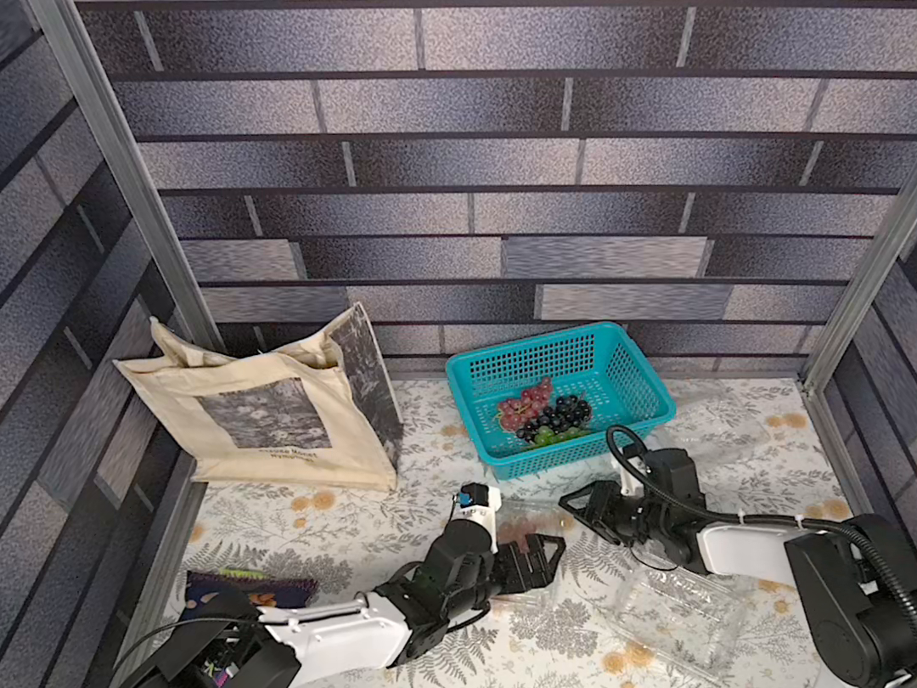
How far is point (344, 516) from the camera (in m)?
1.03
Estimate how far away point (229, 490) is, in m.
1.07
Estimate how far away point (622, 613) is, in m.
0.92
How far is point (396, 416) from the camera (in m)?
1.12
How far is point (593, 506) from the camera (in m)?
0.88
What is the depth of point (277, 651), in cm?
46.8
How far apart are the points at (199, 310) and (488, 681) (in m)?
0.82
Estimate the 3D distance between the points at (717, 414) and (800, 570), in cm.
67.8
